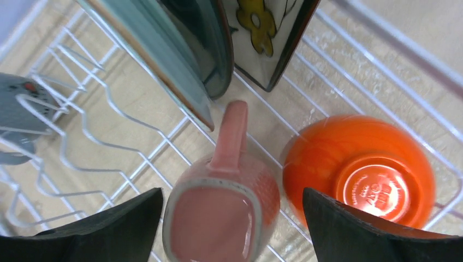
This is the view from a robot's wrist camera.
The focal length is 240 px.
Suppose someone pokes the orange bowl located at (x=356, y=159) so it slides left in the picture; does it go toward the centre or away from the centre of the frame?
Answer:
toward the centre
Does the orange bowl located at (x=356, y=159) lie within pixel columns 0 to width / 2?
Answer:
no
